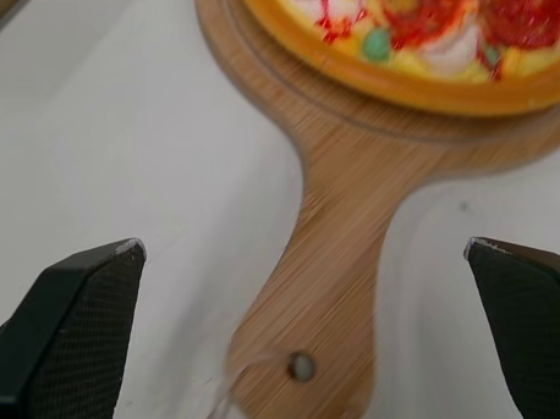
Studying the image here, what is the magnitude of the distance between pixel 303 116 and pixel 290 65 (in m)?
0.021

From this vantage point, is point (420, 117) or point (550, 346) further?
point (420, 117)

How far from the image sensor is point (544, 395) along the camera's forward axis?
7.6 cm

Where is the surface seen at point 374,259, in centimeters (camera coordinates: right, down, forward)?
(3.1, 1.7, 15.9)

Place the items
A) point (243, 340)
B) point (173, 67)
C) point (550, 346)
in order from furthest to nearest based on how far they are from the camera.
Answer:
point (173, 67)
point (243, 340)
point (550, 346)

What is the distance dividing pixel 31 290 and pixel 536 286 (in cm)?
8.0

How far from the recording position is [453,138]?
6.90 inches

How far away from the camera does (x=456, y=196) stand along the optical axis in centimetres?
18.5

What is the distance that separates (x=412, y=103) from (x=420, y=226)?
0.045 metres

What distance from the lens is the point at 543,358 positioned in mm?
76

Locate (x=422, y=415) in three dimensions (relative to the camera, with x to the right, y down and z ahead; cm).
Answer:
(4.4, 6.4, 14.7)

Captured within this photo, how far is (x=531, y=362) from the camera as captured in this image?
8.0cm

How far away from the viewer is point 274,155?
18.4 centimetres

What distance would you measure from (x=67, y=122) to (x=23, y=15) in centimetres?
5.9

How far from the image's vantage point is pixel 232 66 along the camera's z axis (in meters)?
0.188

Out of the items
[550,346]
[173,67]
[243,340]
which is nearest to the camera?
[550,346]

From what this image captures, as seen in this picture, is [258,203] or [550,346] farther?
[258,203]

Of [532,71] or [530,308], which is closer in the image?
[530,308]

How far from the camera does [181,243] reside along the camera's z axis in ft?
0.542

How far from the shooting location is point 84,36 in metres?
0.198

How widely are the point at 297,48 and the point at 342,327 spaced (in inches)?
3.85

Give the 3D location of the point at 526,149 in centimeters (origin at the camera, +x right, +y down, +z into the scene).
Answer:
(9.2, -2.2, 17.8)

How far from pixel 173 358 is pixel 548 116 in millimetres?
163
